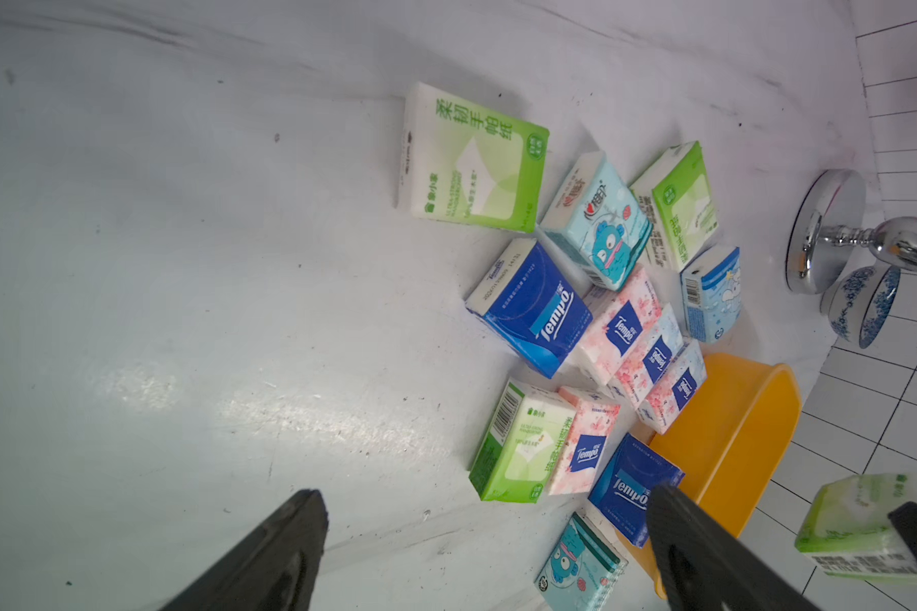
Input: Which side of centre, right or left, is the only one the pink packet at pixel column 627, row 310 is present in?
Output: right
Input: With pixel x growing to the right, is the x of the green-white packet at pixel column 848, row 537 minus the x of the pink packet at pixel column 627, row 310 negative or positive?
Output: positive
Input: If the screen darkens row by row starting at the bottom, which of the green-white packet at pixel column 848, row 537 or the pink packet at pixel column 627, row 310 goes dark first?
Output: the green-white packet
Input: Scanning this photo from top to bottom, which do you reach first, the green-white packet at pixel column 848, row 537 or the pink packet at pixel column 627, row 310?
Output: the pink packet
